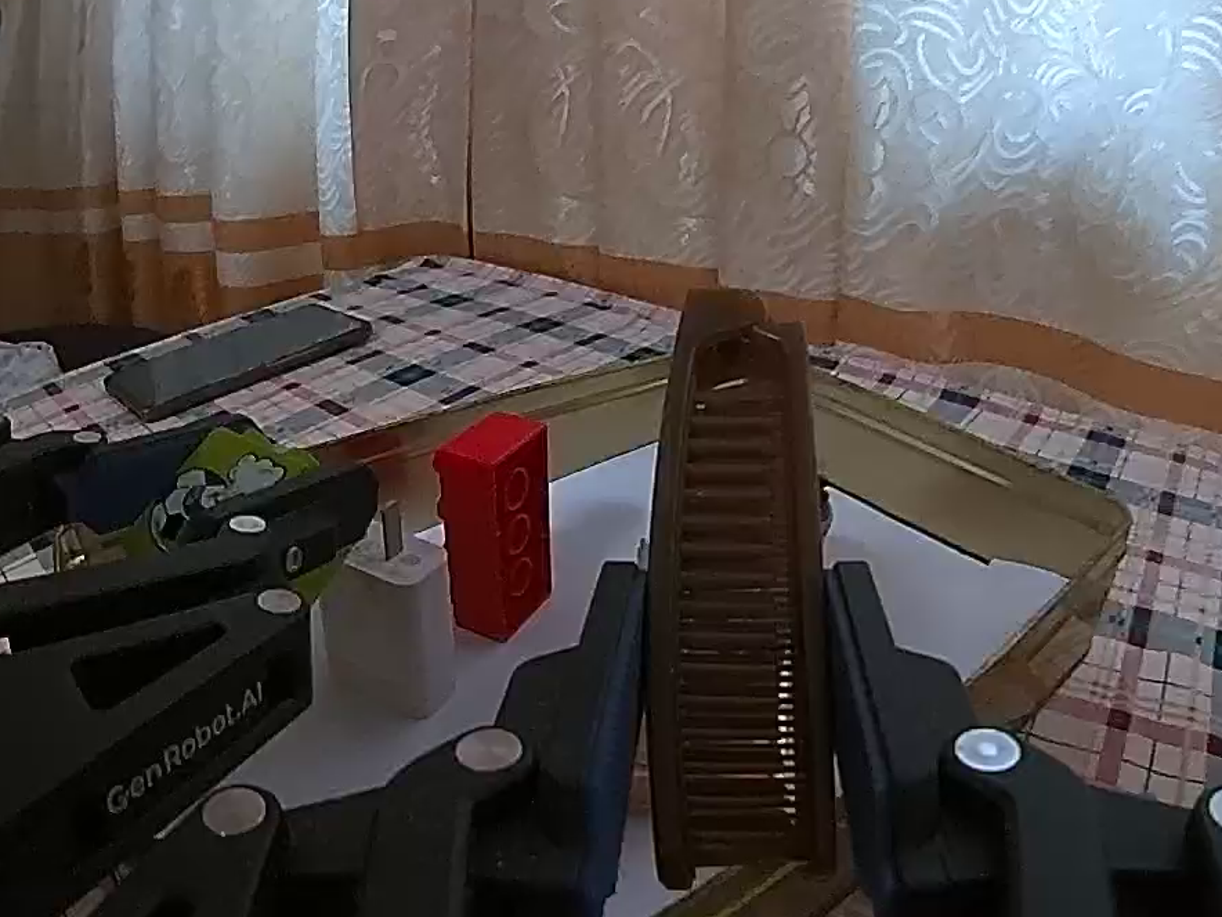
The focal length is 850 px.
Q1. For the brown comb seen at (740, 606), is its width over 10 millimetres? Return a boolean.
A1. true

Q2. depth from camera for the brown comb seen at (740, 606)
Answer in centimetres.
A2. 11.3 centimetres

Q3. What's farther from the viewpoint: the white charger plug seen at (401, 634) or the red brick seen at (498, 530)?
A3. the red brick

